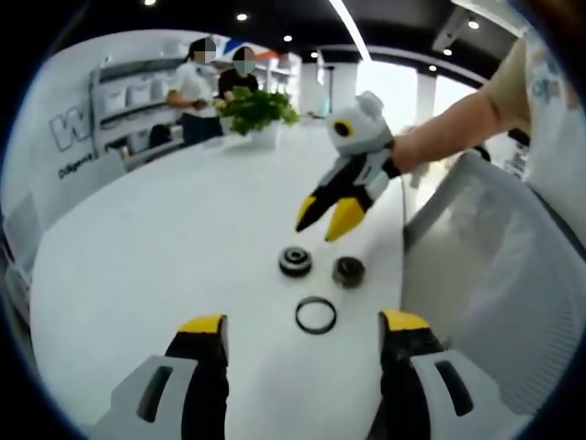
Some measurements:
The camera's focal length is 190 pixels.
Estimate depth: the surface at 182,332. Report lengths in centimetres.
7.7 cm
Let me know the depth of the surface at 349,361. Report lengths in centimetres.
15.1 cm
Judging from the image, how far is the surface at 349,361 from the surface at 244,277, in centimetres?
16.3 cm
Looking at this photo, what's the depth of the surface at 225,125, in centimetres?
129.7 cm
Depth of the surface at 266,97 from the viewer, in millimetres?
707 mm
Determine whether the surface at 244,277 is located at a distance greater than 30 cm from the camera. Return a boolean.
False
